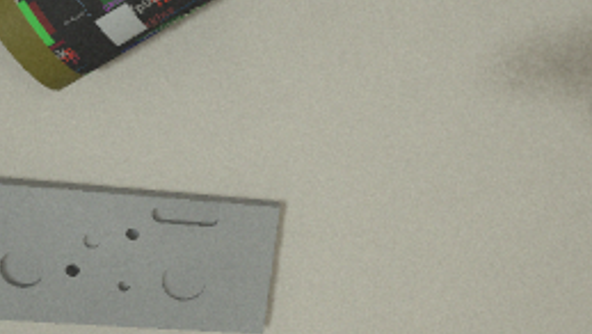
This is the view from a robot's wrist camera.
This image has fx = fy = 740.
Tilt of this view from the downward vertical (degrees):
20 deg
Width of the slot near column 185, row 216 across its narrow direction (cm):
1.0 cm
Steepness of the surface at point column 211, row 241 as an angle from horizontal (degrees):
0 deg
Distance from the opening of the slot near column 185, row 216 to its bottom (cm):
0.5 cm
